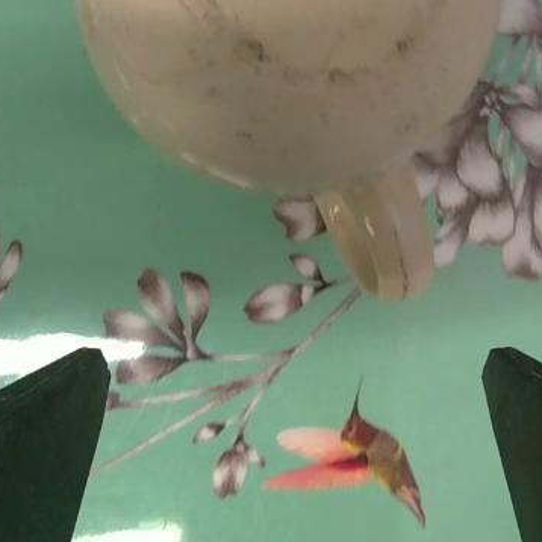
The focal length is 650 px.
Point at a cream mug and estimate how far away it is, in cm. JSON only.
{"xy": [289, 18], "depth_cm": 12.2}
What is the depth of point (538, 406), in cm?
11.7
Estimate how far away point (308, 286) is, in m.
0.227
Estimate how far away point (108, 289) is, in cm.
21.4
